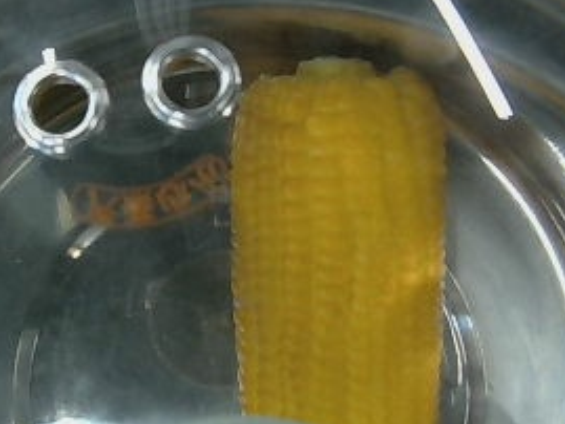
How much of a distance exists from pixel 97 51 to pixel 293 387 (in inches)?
3.53

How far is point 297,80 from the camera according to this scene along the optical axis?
221 millimetres

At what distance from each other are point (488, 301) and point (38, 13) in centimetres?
13.6

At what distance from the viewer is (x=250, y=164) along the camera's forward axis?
0.226 meters

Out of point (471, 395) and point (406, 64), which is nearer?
point (406, 64)

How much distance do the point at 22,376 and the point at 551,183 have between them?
0.484 feet

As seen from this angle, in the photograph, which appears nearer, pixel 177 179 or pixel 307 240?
pixel 307 240

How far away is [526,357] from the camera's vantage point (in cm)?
25.3

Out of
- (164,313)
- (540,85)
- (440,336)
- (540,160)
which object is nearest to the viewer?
(540,85)

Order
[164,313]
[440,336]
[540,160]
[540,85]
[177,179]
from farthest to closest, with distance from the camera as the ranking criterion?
[164,313], [177,179], [440,336], [540,160], [540,85]

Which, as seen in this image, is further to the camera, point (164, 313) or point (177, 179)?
point (164, 313)

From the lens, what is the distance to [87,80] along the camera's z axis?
21.4 cm

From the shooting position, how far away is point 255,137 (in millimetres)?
224

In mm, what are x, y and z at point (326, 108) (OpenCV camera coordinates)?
(10, -23, 218)

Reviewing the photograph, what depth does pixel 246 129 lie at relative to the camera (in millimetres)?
225

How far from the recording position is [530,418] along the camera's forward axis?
0.834ft

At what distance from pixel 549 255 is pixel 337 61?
0.229ft

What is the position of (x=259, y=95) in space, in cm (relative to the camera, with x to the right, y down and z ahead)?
(-0.5, -2.7, 22.2)

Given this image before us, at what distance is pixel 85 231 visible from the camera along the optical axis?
10.29 inches

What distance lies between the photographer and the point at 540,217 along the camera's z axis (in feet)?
0.774

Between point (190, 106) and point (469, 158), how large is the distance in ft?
0.219

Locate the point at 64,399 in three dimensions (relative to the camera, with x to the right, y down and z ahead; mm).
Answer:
(-62, 54, 273)

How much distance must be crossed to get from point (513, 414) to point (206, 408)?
0.270 ft
